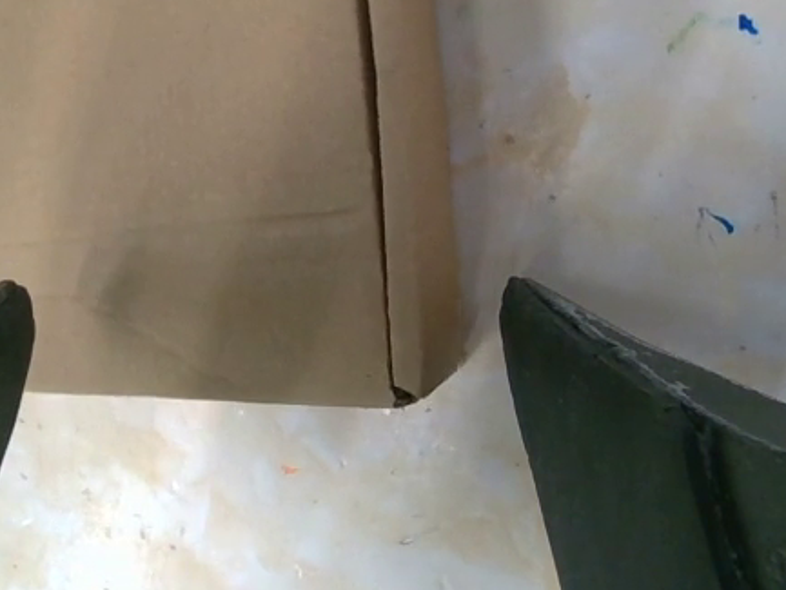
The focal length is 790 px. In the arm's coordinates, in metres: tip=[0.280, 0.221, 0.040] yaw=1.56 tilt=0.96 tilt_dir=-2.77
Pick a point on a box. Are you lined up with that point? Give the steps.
Box: at (69, 29)
Where the gripper would land, going straight down: (266, 296)
Gap right in the image ≈ -0.041 m
Gap up in the image ≈ 0.053 m
Image right, in the arm's axes = (cos(yaw), sin(yaw)) = (cos(1.56), sin(1.56)) = (0.011, 1.000)
Image up, in the arm's axes = (-sin(yaw), cos(yaw)) = (-1.000, 0.011)
Move = gap right × image right + gap up × image up = -0.041 × (0.011, 1.000) + 0.053 × (-1.000, 0.011) = (-0.053, -0.040) m
Target = tip + move = (0.280, 0.221) + (-0.053, -0.040) = (0.227, 0.181) m
Length of the move = √((-0.053)² + (-0.040)²) = 0.066 m
Lined up (within 0.02 m)? 0.066 ≥ 0.02, so no
